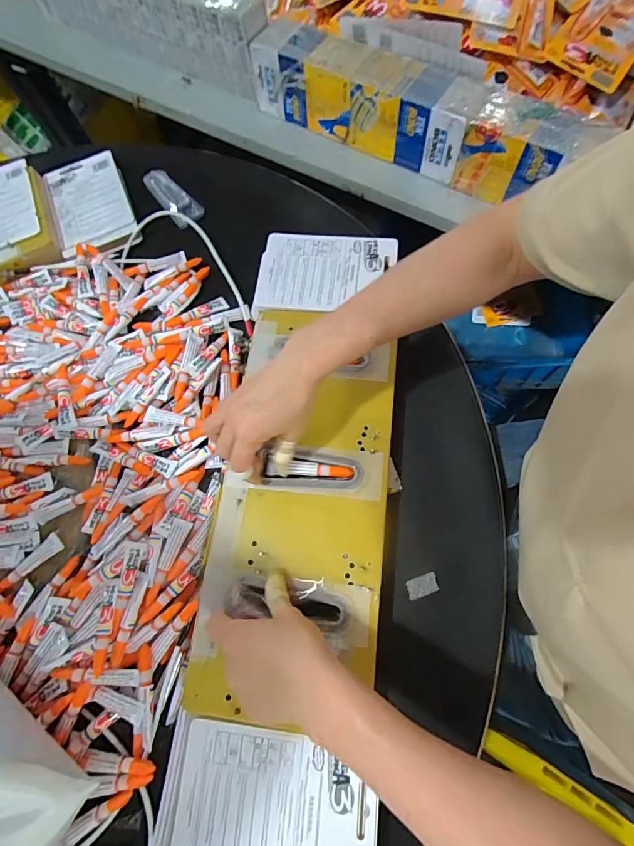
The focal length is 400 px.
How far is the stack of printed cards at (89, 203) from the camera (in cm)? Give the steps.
Endpoints: (75, 161), (102, 248)
Physical span ≈ 13.5 cm
Span in pixels = √((102 − 75)² + (248 − 161)²) = 91 px
Depth = focal length × physical span ÷ span in pixels = 400 × 13.5 ÷ 91 = 59.3 cm
